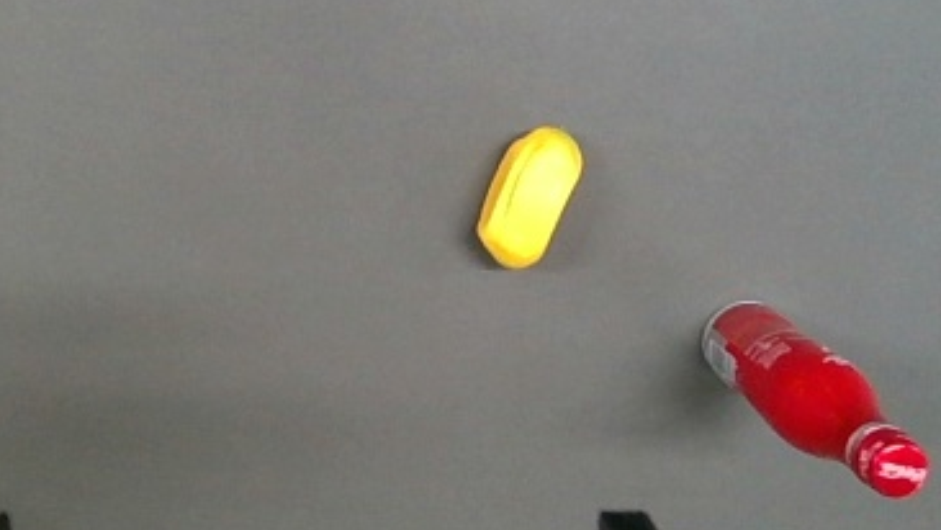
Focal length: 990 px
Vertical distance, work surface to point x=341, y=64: 0.000 m.
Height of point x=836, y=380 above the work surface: 0.132 m.
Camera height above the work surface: 0.588 m.
